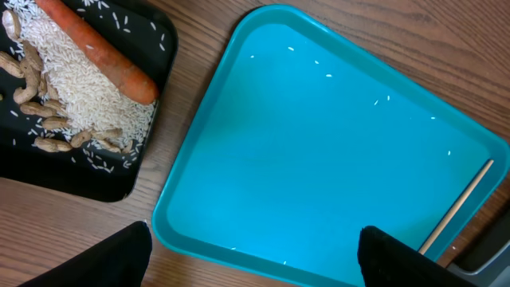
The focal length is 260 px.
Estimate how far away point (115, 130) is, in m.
0.262
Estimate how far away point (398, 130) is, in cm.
32.1
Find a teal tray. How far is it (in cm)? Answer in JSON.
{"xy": [328, 151], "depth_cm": 31.7}
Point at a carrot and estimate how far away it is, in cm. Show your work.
Pixel: (135, 84)
Endpoints: (88, 57), (104, 39)
Apparent size = sqrt((104 - 88)^2 + (57 - 39)^2) = 24 px
Actual size: about 2.1 cm
Depth = focal length * actual size / apparent size = 260 * 2.1 / 24 = 22.8 cm
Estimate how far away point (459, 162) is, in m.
0.354
